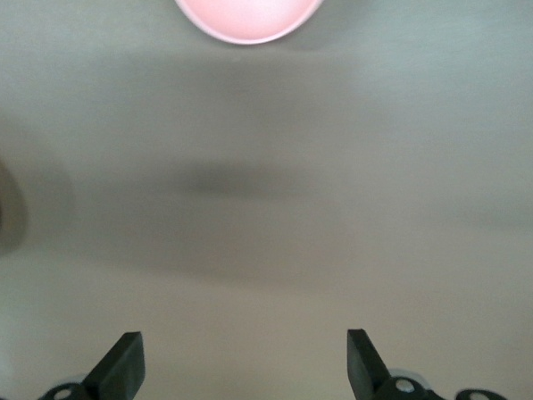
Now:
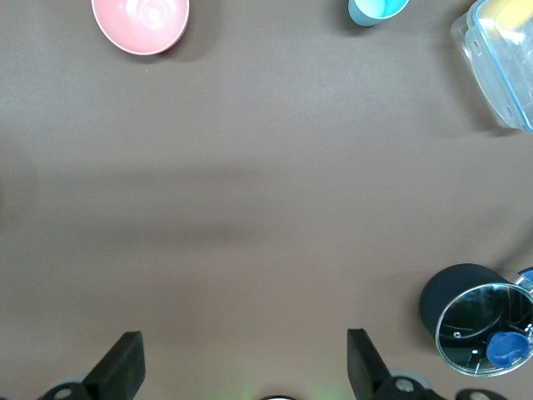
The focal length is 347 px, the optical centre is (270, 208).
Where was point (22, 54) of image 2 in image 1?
[48, 19]
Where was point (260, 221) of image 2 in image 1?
[369, 293]
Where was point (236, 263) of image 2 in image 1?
[324, 336]
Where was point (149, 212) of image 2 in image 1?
[216, 258]
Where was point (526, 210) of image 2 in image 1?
out of view
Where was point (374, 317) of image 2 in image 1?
out of view
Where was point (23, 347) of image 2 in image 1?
[58, 372]
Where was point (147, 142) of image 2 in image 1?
[223, 167]
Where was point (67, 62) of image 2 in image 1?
[113, 37]
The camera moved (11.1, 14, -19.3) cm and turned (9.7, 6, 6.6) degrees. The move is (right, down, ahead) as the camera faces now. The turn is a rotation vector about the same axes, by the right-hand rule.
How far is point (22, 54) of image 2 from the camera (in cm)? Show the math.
Match in image 1: (48, 19)
Lens distortion: small
Without the rotation = (48, 19) rotated by (-9.7, -6, -6.6) degrees = (-6, 106)
Disparity in y = 106 − 54 = 52 px
Pixels from centre = 106 − 208 = -102 px
Depth = (focal length × move down − pixels from centre × move ahead) ÷ disparity = (347 × 14 − (-102) × (-19.3)) ÷ 52 = (4858 − 1968.6) ÷ 52 = 2889.4 ÷ 52 = 55.6 cm
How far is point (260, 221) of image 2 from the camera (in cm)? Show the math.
Match in image 1: (369, 293)
Lens distortion: small
Without the rotation = (369, 293) rotated by (-9.7, -6, -6.6) degrees = (348, 345)
Disparity in y = 345 − 221 = 124 px
Pixels from centre = 345 − 208 = 137 px
Depth = (focal length × move down − pixels from centre × move ahead) ÷ disparity = (347 × 14 − 137 × (-19.3)) ÷ 124 = (4858 − (-2644.1)) ÷ 124 = 7502.1 ÷ 124 = 60.5 cm
